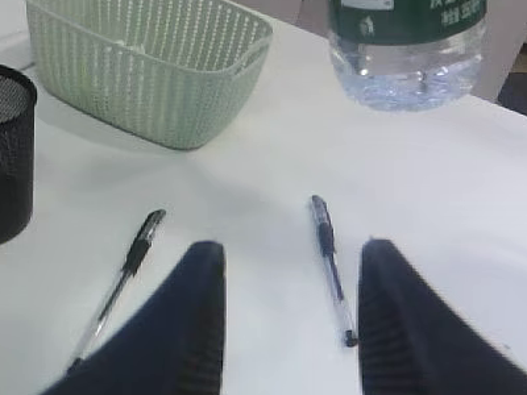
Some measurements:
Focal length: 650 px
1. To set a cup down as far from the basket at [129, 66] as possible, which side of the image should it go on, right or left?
right
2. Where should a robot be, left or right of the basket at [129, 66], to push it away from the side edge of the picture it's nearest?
left
